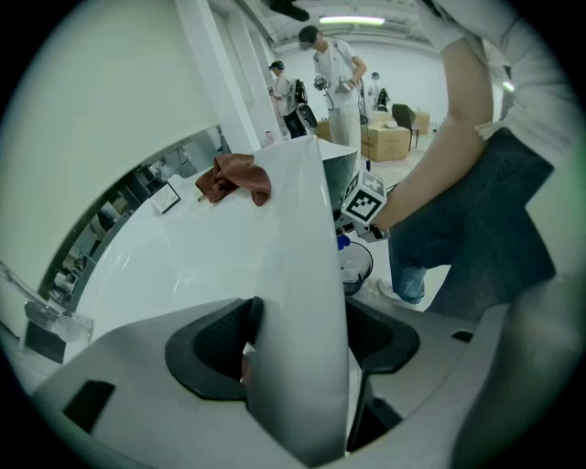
Query: Compare the depth of the point at (356, 267) and the point at (200, 220); which is closer to the camera?
Result: The point at (200, 220) is in front.
Query: Report the depth value at the point at (350, 206). I need it in cm.
Result: It's 25.1 cm away.
Query: Find the distance between the point at (178, 211) and the camera. I need it in cm.
Result: That's 28.7 cm.
Query: Does the point at (369, 115) or the point at (385, 341) sit farther from the camera?
Result: The point at (369, 115) sits farther back.
Query: Give me the direct distance from the point at (350, 206) to the point at (369, 115). I need it in cm.
Result: Looks like 263.0 cm.
Query: If I'm looking through this camera, how far away is the point at (385, 225) (cm)?
Result: It's roughly 27.2 cm from the lens.
Query: how far between the point at (178, 211) and the point at (200, 220)
I need it in cm.
Result: It comes to 17.9 cm.
Query: How far is the point at (356, 267) to the point at (385, 225) (cm)?
Result: My estimate is 55.8 cm.
